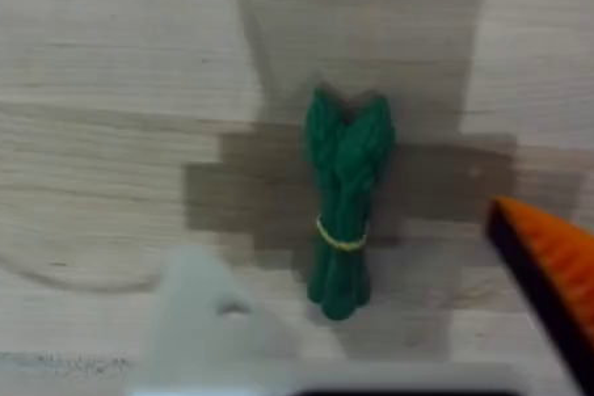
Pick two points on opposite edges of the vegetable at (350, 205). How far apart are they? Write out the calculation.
Physical size ~ 9.2 cm
Edge pixels: (350, 100), (350, 316)
Size in the image = 316 - 100 = 216 px
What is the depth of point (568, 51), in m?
0.174
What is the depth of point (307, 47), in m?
0.170
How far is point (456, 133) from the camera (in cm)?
18.9
